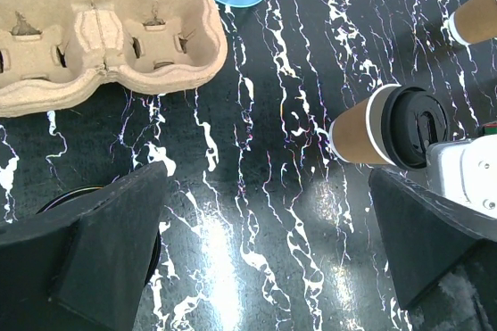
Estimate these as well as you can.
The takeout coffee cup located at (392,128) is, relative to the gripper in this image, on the right.
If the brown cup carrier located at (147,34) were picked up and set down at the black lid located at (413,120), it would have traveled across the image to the right.
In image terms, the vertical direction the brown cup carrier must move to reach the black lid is down.
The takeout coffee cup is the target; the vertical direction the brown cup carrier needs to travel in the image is down.
